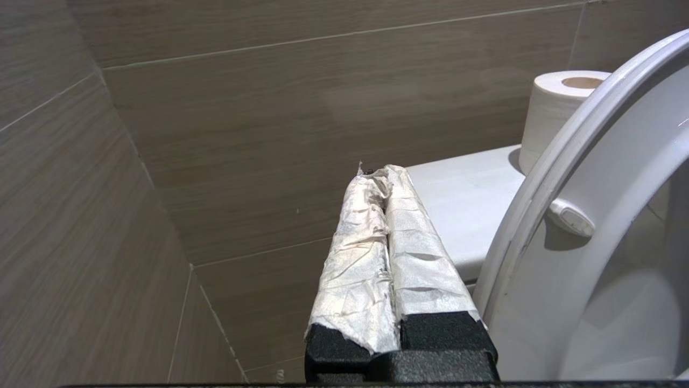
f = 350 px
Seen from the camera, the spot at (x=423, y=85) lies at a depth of 49.7 centimeters.
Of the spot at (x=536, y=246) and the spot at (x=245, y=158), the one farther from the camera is the spot at (x=245, y=158).
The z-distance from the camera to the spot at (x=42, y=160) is 28.3 centimeters.
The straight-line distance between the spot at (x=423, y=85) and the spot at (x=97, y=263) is 44.4 centimeters.
